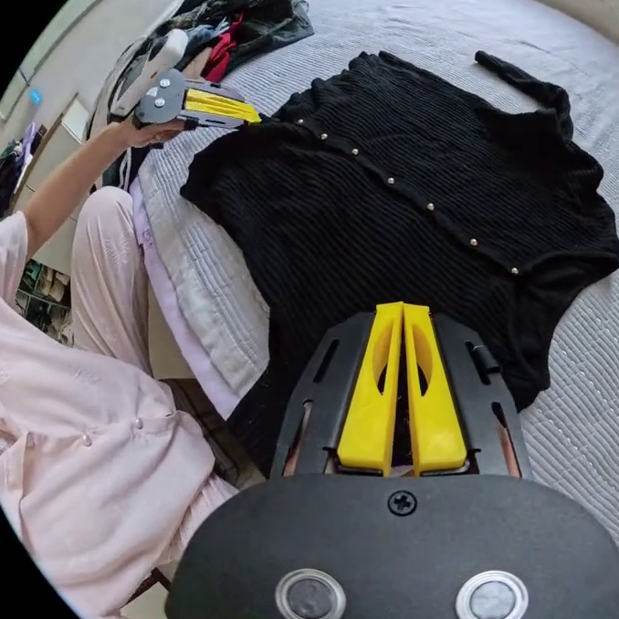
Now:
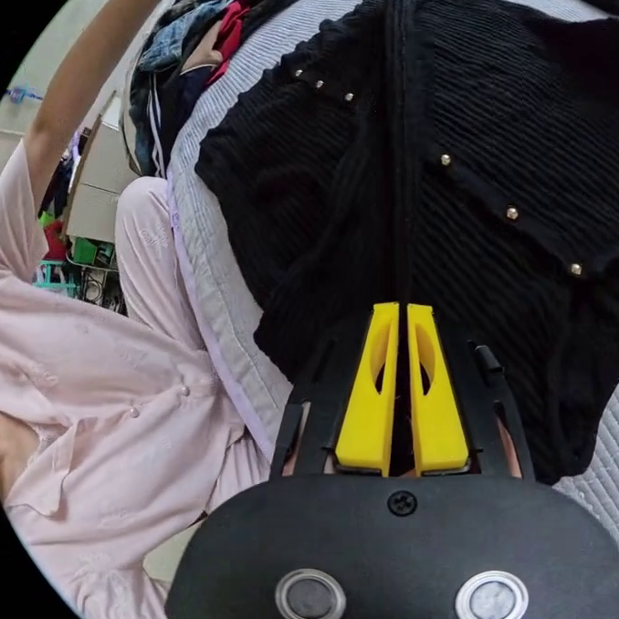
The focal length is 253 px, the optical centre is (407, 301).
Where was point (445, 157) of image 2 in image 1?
[430, 205]
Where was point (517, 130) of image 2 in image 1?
[471, 190]
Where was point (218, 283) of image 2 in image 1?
[212, 296]
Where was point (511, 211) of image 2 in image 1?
[473, 241]
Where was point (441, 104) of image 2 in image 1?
[422, 169]
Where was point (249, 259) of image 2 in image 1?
[261, 272]
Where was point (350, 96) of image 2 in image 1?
[353, 152]
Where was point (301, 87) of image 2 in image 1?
[306, 135]
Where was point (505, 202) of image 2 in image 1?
[468, 235]
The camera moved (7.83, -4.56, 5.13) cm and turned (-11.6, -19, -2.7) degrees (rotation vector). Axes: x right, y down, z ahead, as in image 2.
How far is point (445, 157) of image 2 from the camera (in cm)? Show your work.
Same point in image 1: (430, 205)
Lens distortion: too large to triangulate
Depth by eye ≈ 15.1 cm
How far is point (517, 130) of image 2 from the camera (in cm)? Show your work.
Same point in image 1: (471, 190)
Lens distortion: too large to triangulate
Depth by eye ≈ 14.0 cm
